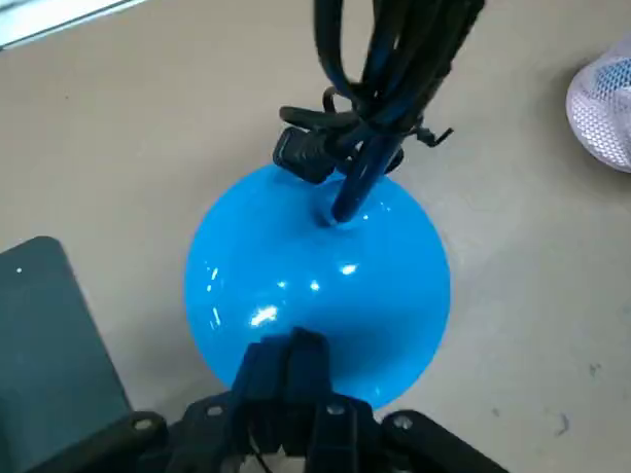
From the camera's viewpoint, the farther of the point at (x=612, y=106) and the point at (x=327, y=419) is the point at (x=612, y=106).
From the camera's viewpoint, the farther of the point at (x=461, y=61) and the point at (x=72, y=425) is the point at (x=461, y=61).
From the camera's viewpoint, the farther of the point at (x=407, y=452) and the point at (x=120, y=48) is the point at (x=120, y=48).
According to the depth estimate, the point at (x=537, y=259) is 22.8 centimeters from the camera.
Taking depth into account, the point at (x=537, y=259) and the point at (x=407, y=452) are 18.0 centimeters apart.
